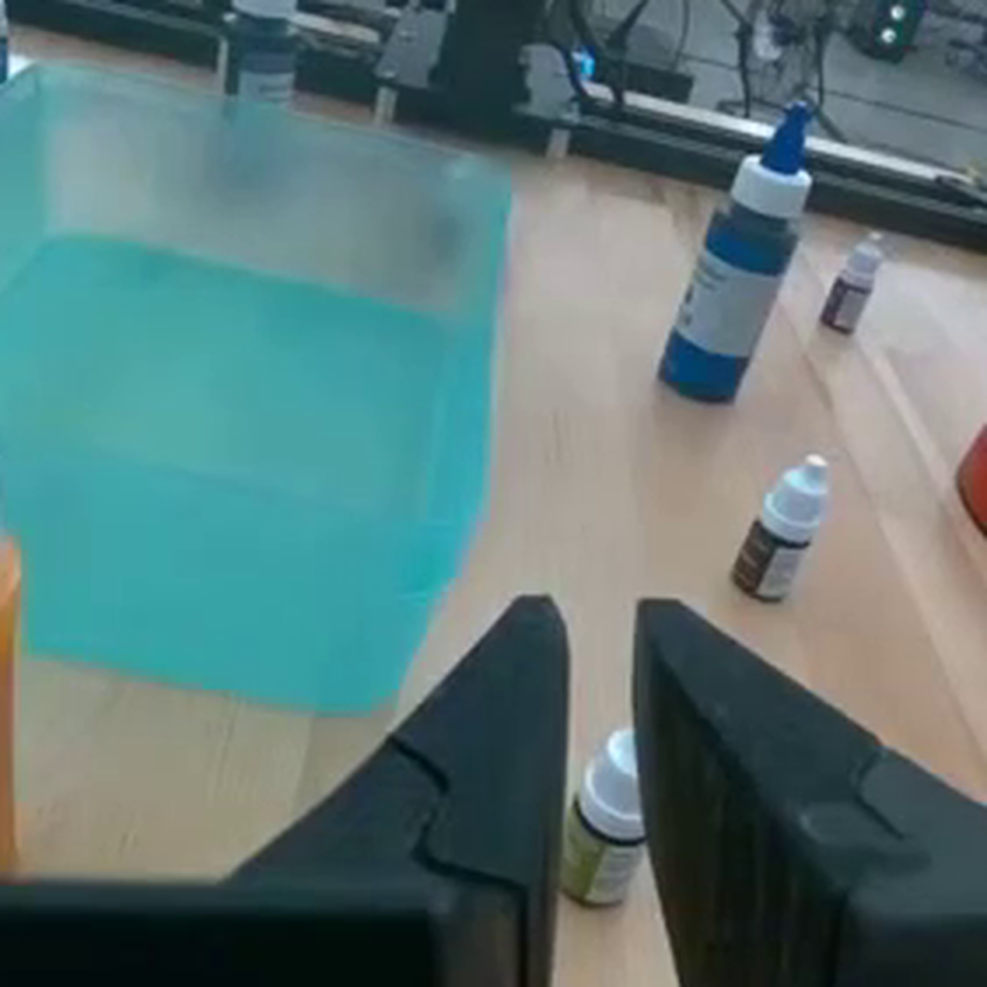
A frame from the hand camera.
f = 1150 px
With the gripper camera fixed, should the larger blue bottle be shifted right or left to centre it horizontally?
left

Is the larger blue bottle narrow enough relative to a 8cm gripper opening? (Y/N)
Y

